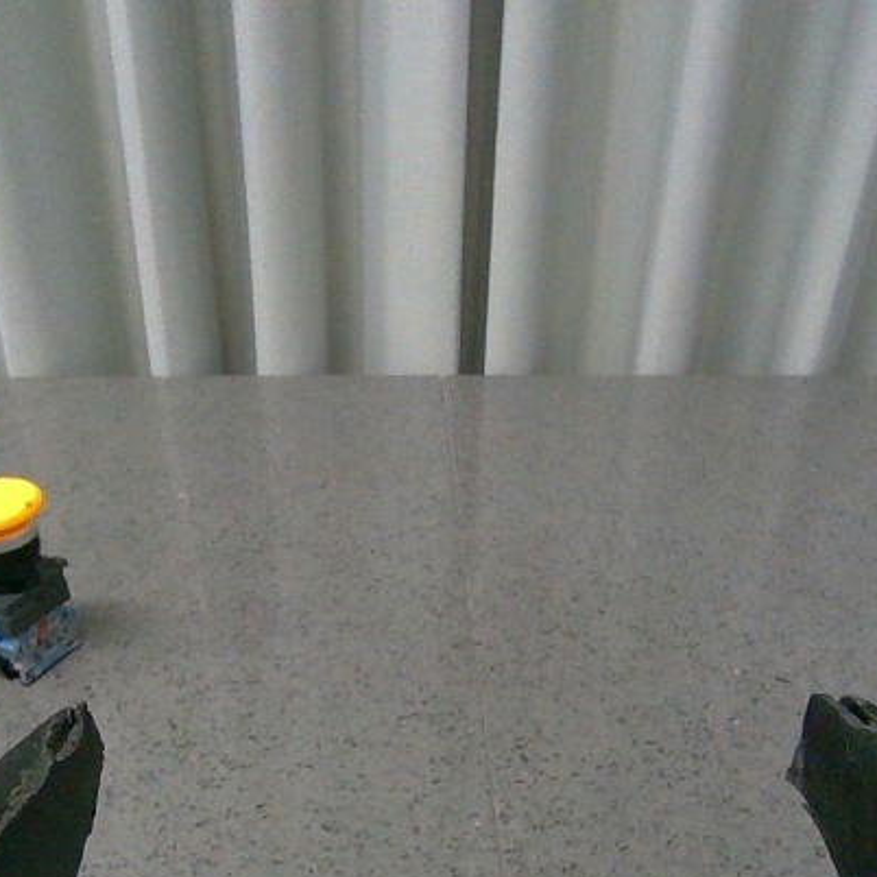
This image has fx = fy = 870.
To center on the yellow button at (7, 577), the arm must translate left.
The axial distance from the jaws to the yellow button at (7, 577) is 20 centimetres.
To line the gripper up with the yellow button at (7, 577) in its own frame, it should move 14 centimetres left and 11 centimetres down.
